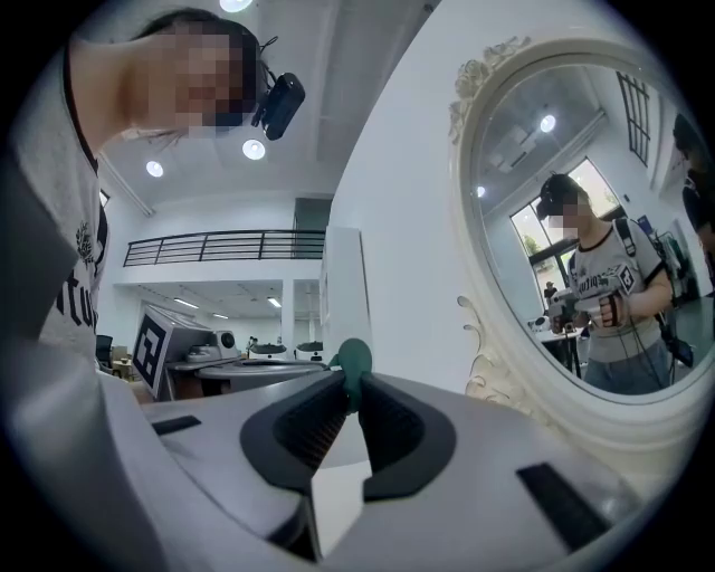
At what distance from the camera does point column 299, row 240 appear in cm? Return JSON. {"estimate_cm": 371}
depth from camera for point column 244, row 297
Use cm. Return JSON. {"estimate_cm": 387}
Between point column 472, row 248 and point column 215, row 192, which is further from where the shot was taken? Return JSON. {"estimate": "point column 215, row 192"}
the depth at point column 301, row 241 in cm? Return JSON. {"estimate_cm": 371}
How far back from the lens is point column 299, row 159 in cm? Return JSON. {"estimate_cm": 336}
What distance separates point column 258, row 211 from the camera in cm? Return JSON. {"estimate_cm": 381}
